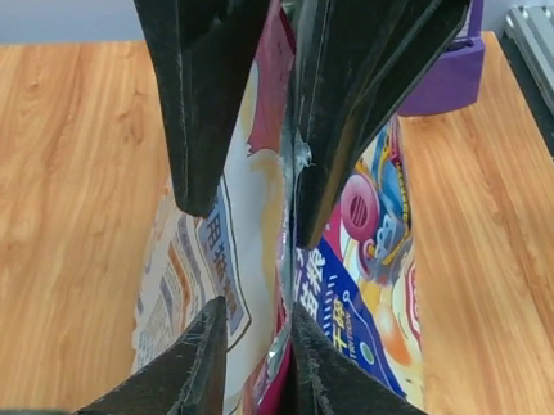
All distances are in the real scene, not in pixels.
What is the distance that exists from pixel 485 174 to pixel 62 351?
422 mm

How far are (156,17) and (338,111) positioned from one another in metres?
0.04

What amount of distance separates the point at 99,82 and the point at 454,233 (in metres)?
0.42

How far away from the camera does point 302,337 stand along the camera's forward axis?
11.2 cm

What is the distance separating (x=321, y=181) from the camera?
0.13 metres

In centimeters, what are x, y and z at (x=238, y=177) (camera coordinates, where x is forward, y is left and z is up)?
(16.6, 1.2, 0.9)

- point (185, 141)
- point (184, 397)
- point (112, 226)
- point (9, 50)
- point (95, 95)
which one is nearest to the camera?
point (184, 397)

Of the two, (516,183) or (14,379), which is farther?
(516,183)

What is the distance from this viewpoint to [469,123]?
0.60m

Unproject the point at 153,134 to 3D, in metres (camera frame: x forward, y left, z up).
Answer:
(0.591, 0.131, 0.077)

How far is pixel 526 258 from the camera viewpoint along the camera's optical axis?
1.612ft

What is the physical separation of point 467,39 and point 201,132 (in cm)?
51.4

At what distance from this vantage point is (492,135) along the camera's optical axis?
23.33 inches

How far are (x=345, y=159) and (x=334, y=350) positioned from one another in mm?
50

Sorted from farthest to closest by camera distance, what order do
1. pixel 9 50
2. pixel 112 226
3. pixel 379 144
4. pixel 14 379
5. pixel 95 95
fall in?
1. pixel 9 50
2. pixel 95 95
3. pixel 112 226
4. pixel 14 379
5. pixel 379 144

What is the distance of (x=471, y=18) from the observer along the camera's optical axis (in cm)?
56.7

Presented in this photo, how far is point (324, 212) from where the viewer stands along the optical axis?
0.14 metres

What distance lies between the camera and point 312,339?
0.11 metres

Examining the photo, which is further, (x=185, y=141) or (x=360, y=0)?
(x=185, y=141)

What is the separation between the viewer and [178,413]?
0.07 m

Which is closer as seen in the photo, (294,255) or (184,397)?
(184,397)

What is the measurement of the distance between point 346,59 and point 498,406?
1.219ft

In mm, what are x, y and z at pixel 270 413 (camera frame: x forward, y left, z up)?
(121, 1, -46)
